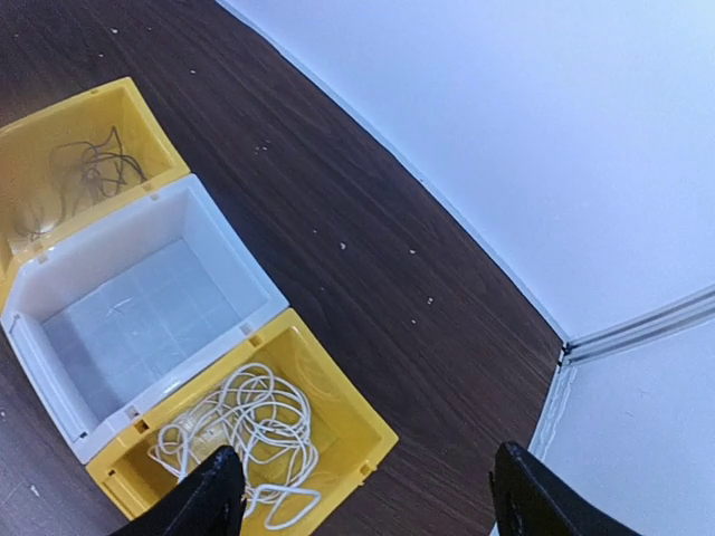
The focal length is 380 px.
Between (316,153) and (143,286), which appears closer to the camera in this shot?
(143,286)

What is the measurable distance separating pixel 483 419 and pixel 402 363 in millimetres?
121

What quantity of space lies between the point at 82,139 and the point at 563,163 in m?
0.495

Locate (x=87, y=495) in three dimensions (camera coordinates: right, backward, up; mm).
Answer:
(-200, -189, -167)

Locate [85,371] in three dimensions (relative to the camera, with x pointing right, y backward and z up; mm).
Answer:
(-208, -224, -79)

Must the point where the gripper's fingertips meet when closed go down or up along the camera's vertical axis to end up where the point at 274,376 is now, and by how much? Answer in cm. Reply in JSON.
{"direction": "down", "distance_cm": 3.2}

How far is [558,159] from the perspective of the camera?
1.283 feet

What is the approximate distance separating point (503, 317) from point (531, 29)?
344 mm

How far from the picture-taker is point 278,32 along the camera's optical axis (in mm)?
481

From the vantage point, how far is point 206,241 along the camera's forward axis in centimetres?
26.8

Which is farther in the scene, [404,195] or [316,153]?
[404,195]

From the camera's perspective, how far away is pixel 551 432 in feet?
1.416

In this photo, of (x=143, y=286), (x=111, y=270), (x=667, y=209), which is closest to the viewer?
(x=111, y=270)

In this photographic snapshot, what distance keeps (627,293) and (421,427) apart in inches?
13.26

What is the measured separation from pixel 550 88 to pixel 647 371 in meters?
0.374

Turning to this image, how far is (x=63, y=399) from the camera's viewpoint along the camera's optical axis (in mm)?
179

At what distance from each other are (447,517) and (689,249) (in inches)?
16.41

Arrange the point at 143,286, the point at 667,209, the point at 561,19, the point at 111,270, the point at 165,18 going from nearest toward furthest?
the point at 111,270 → the point at 143,286 → the point at 561,19 → the point at 667,209 → the point at 165,18

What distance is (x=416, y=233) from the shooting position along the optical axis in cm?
44.2

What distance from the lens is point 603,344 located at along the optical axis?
479 mm

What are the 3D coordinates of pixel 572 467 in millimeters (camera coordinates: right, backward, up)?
(259, -373, -249)

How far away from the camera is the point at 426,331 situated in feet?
1.285

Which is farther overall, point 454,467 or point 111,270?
point 454,467

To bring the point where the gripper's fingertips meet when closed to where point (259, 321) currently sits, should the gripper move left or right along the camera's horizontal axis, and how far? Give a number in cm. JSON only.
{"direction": "left", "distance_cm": 6.7}

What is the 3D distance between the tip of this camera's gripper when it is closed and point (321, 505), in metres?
0.146

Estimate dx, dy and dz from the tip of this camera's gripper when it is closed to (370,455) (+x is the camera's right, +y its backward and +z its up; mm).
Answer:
(3, -138, -71)

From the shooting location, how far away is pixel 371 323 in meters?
0.365
